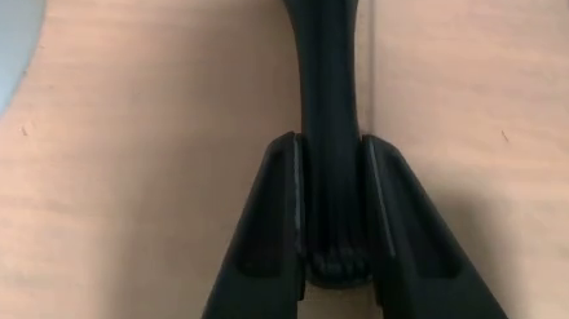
> distance the point at <353, 233> and the point at <428, 20>
Answer in cm. Answer in JSON.
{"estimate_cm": 8.9}
> am i right that the point at <318, 205> is further from camera than the point at <428, 20>
Answer in JSON.
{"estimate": false}
> Kindly provide the distance between the point at <318, 205> and the point at <197, 189>. Answer in cm. Answer in JSON.
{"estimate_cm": 4.1}
> So how far away from us is the point at <325, 300> in this picture? Answer in cm. Answer in JSON.
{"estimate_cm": 12.1}
> For this image, determine the depth of the point at <332, 222>. Answer in cm. Answer in JSON.
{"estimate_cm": 11.7}
> Depth of the point at <504, 58> from the viewer? Answer in cm. Answer in JSON.
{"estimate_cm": 14.8}
